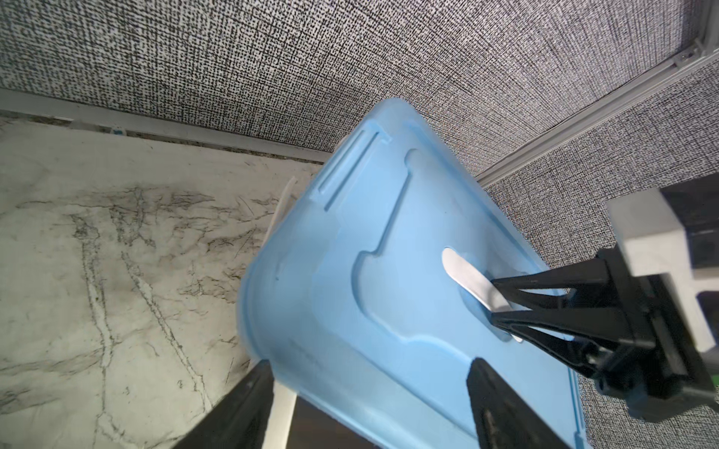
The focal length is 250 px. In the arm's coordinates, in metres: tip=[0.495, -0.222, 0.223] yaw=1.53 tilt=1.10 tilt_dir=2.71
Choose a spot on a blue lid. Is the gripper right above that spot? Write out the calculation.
Blue lid: at (370, 332)
Spot straight below the gripper: (334, 376)
Error right in the image ≈ 0.022 m
Error up in the image ≈ 0.019 m
Image right, in the arm's axes = (cos(yaw), sin(yaw)) = (cos(1.53), sin(1.53)) = (0.041, 0.999)
Image up, in the arm's axes = (-sin(yaw), cos(yaw)) = (-0.999, 0.041)
Move = error right × image right + error up × image up = 0.022 × (0.041, 0.999) + 0.019 × (-0.999, 0.041) = (-0.018, 0.023) m
Goal = tip + move = (0.495, -0.222) + (-0.018, 0.023) = (0.477, -0.199) m
Distance to move = √((-0.018)² + 0.023²) = 0.029 m
Lined up (within 0.02 m)? 0.029 ≥ 0.02, so no
